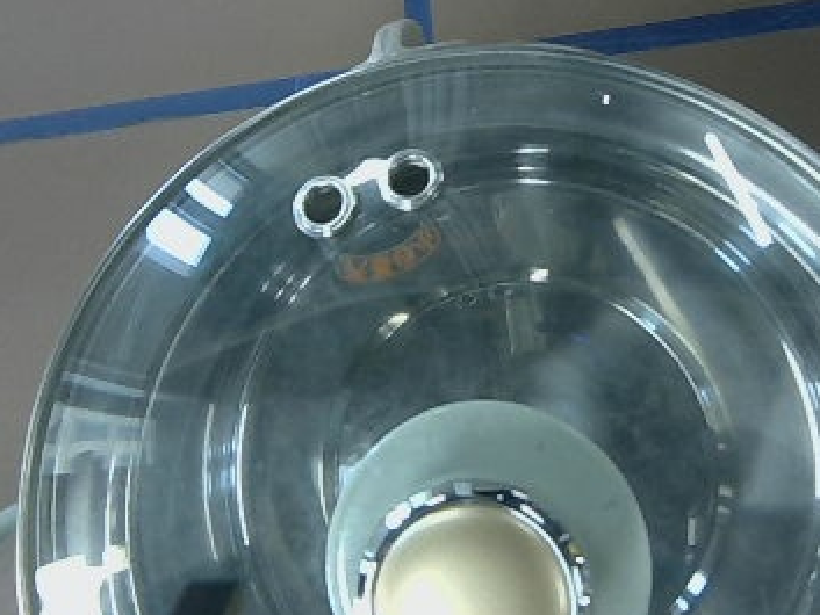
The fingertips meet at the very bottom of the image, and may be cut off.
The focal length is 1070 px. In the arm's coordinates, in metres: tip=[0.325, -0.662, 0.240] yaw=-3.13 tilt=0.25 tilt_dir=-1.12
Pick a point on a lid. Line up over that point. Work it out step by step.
Lid: at (507, 418)
Where the gripper would land: (575, 538)
Offset right in the picture: about -0.015 m
Offset up in the picture: about 0.021 m
Picture right, in the arm's axes = (cos(yaw), sin(yaw)) = (cos(-3.13), sin(-3.13)) = (-1.000, -0.012)
Picture up, in the arm's axes = (-sin(yaw), cos(yaw)) = (0.012, -1.000)
Move = offset right * picture right + offset up * picture up = -0.015 * (-1.000, -0.012) + 0.021 * (0.012, -1.000) = (0.015, -0.021) m
Target = tip + move = (0.325, -0.662) + (0.015, -0.021) = (0.340, -0.683) m
Distance to move = sqrt(0.015^2 + (-0.021)^2) = 0.026 m
Lined up before moving (within 0.02 m)? 0.026 >= 0.02, so no
